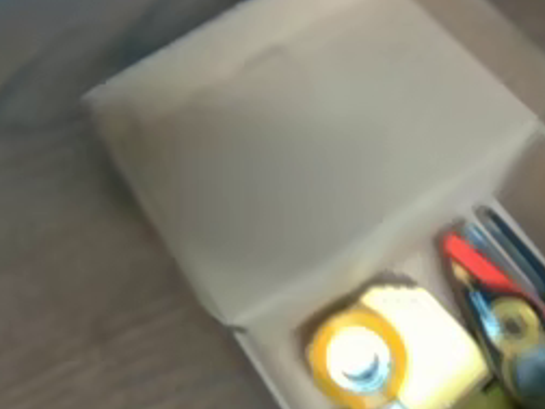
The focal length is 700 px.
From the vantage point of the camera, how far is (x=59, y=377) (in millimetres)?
434

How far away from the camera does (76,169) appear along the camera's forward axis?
481 mm

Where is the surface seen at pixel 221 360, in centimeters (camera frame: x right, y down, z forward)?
(-3.2, 9.6, 43.2)

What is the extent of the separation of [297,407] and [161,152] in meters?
0.17

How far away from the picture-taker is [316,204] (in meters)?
0.36

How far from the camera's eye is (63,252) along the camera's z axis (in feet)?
1.51

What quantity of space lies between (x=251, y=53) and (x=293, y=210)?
0.10 meters

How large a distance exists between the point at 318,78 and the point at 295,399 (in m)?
0.19

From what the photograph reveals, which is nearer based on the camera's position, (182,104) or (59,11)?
(182,104)

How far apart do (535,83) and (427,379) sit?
174 mm

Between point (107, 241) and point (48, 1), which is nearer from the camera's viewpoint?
point (107, 241)

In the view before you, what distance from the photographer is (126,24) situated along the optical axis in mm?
521

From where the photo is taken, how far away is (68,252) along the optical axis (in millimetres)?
462

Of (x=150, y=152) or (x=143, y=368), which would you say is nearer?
(x=150, y=152)

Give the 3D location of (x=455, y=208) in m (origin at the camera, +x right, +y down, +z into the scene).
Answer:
(0.105, 0.002, 0.411)

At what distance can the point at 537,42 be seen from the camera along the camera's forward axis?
0.50m

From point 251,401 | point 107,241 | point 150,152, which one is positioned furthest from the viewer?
point 107,241

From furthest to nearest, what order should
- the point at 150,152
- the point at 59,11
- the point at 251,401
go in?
the point at 59,11, the point at 251,401, the point at 150,152

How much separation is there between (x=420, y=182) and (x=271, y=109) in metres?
0.09

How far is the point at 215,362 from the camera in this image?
432mm

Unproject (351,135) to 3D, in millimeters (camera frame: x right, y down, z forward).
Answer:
(42, -37, 378)

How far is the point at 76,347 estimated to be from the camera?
0.44 meters

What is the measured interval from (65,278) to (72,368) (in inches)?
2.33
